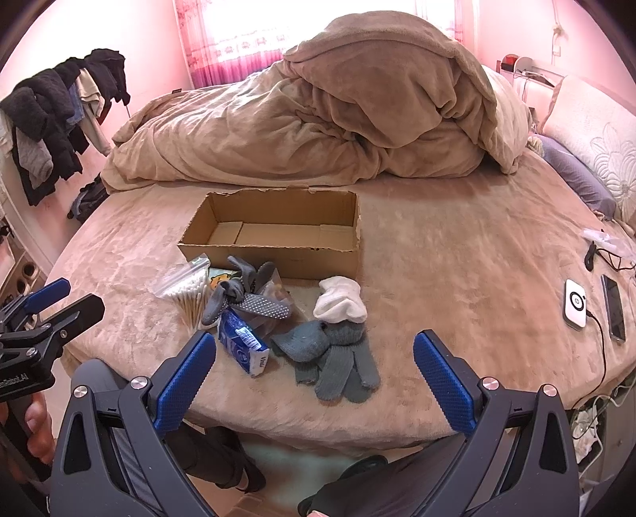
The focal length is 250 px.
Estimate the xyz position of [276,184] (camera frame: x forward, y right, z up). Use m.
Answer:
(0.518, -0.084, 0.168)

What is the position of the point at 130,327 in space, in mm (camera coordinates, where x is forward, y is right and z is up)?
(305, -299, -109)

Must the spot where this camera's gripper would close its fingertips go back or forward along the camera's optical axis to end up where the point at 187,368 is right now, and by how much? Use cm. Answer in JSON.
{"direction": "back", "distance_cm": 4.7}

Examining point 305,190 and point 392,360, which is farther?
point 305,190

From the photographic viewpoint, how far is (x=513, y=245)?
0.348 m

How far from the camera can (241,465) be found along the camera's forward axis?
0.436 metres

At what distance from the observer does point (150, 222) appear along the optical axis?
0.487m

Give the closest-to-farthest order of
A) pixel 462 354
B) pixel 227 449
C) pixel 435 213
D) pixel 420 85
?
1. pixel 462 354
2. pixel 420 85
3. pixel 435 213
4. pixel 227 449

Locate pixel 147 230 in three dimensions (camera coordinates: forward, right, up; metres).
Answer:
(0.466, -0.384, 0.069)

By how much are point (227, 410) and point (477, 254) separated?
0.437 metres

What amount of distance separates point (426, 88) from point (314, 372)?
45.2 centimetres

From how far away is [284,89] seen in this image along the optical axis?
0.435 metres

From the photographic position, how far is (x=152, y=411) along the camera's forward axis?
0.190ft

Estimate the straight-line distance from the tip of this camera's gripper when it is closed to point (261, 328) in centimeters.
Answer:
15.4

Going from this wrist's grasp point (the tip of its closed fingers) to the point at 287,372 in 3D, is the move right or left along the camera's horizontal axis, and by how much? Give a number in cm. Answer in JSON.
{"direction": "left", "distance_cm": 3.3}

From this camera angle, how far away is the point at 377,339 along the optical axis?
27.6cm

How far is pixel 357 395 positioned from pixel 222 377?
164 mm

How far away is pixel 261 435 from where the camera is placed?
26.8 cm

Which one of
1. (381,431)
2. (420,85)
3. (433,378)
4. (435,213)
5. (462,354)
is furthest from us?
(435,213)

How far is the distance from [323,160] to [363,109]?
0.153 metres

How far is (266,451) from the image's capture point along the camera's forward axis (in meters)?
0.554

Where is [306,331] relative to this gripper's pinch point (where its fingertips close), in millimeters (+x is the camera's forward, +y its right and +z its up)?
(128, -9, -40)

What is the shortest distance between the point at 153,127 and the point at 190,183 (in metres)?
0.265

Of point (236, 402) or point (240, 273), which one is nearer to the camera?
point (236, 402)

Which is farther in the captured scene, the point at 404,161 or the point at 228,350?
the point at 404,161

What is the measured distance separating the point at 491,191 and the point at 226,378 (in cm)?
66.9

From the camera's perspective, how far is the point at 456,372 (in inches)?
2.93
